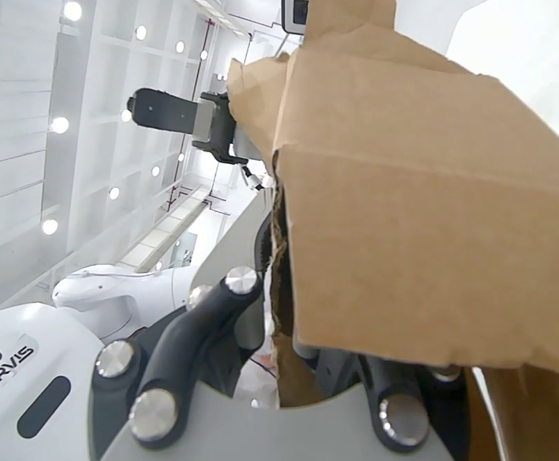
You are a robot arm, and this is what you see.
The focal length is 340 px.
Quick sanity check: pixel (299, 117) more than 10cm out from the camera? no
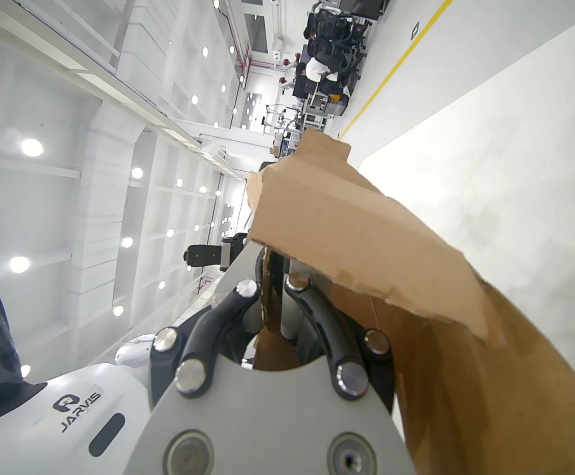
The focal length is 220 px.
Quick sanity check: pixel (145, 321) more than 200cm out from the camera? yes
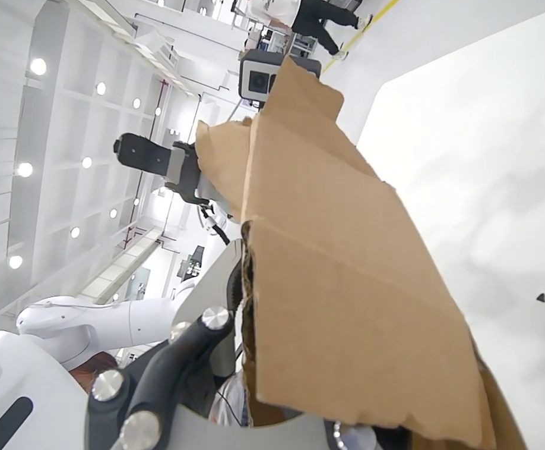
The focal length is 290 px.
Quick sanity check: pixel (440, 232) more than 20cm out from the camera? yes
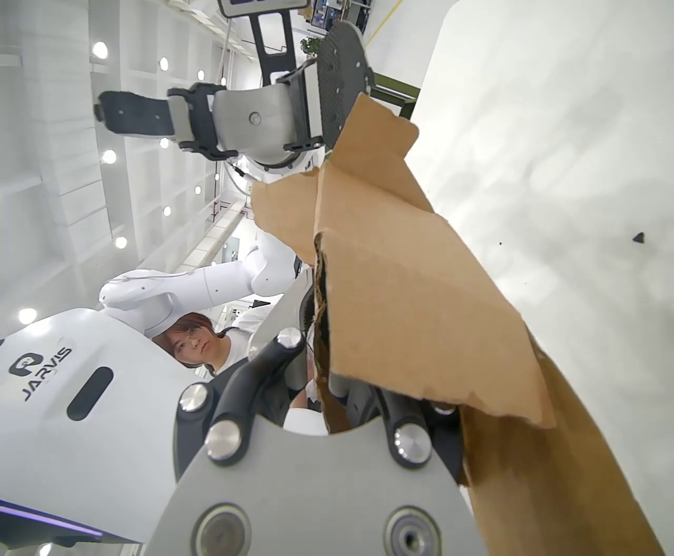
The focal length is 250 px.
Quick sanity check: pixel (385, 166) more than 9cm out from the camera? yes
